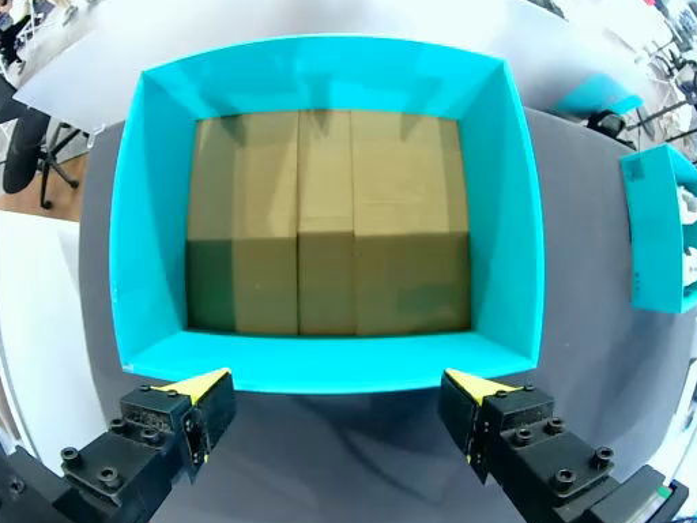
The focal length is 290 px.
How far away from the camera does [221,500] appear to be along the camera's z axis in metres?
0.324

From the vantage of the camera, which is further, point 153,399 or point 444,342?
point 444,342

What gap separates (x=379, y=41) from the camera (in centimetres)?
20.9

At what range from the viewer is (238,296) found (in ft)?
1.068

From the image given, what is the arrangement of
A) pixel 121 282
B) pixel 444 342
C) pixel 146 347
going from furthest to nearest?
pixel 444 342, pixel 146 347, pixel 121 282

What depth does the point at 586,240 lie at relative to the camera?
35.5cm

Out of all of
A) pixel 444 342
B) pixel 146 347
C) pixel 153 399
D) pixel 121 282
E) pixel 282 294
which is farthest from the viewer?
pixel 282 294

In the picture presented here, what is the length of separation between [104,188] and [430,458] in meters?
0.650

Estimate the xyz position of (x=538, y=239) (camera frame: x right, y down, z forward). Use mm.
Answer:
(162, -20, 207)

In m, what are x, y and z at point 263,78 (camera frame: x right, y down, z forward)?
(-0.090, -0.200, 0.258)

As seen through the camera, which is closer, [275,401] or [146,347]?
[146,347]

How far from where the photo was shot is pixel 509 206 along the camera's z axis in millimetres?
246

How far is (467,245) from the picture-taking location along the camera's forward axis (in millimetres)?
339

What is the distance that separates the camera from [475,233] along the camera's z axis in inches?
12.67

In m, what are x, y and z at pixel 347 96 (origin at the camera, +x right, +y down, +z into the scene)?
(0.001, -0.196, 0.302)

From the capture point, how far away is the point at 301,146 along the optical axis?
1.082 feet

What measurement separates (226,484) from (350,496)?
0.197 metres

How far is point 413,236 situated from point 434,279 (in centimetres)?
5.9

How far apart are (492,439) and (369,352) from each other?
215 mm

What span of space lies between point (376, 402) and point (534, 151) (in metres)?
0.427

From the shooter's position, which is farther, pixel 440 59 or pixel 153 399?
pixel 440 59

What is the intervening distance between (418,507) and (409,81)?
0.613 meters

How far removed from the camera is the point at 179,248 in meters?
0.306
